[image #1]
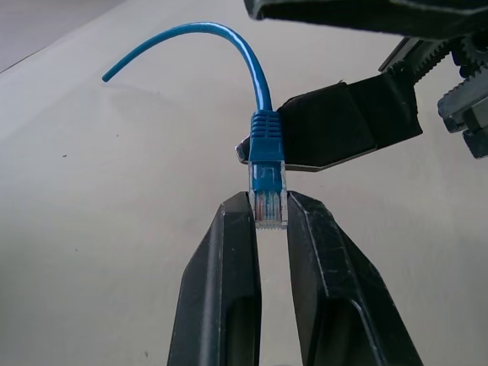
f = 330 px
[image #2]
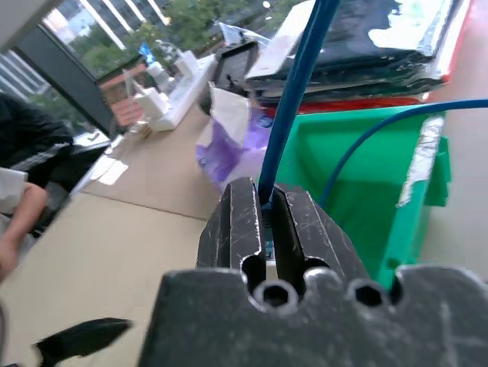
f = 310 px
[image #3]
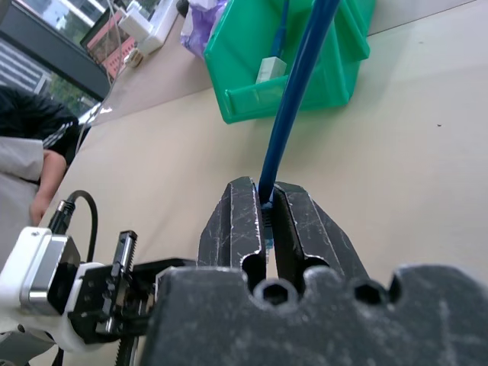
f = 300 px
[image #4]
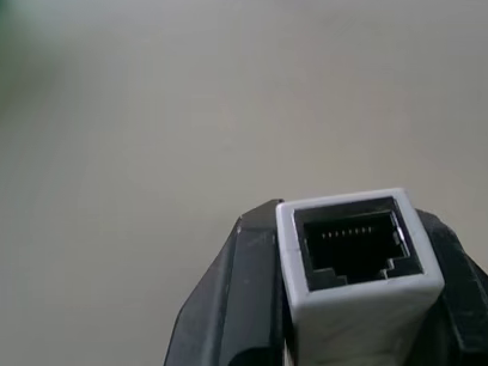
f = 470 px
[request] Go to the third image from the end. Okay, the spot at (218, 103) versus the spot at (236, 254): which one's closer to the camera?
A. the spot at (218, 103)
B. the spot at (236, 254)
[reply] B
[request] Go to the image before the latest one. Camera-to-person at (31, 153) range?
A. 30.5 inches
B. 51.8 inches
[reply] A
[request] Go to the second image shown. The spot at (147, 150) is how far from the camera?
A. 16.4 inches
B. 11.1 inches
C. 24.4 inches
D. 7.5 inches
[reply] C
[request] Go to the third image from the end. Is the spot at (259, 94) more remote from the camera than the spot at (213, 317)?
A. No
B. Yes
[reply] B
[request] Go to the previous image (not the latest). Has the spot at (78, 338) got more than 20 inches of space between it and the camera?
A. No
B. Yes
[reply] A
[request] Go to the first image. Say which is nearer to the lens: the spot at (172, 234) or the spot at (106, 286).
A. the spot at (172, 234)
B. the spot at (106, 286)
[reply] B
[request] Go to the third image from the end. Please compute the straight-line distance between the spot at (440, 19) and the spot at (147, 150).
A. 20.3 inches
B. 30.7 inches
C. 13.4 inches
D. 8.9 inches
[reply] A
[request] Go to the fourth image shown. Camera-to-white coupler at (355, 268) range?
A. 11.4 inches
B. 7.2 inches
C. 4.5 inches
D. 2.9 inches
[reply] D
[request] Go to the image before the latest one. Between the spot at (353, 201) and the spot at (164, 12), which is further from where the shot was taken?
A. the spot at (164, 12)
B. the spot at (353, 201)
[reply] A
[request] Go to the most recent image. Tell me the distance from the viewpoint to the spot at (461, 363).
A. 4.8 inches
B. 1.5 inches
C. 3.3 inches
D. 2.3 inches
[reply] D
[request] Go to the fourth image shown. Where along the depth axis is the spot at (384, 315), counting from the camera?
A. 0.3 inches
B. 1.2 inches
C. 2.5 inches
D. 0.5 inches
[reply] C
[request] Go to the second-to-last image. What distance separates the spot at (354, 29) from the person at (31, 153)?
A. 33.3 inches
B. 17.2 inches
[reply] A
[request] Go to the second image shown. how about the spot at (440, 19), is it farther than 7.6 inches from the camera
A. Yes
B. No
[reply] A
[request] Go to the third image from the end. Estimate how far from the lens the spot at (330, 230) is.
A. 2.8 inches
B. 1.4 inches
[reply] A
